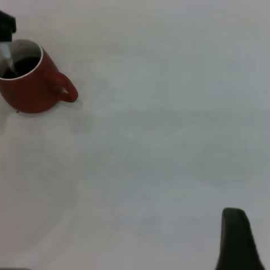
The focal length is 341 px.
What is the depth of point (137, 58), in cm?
60.4
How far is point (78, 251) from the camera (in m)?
0.449
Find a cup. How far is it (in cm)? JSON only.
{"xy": [30, 93], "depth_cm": 50.9}
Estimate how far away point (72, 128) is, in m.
0.536
